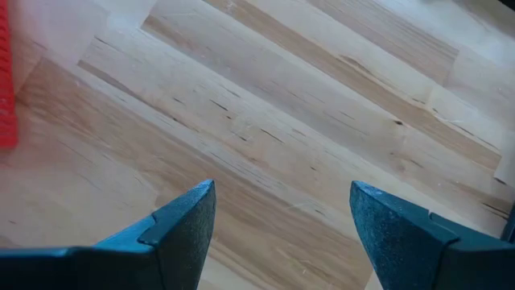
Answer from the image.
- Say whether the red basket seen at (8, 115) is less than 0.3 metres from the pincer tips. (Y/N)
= Y
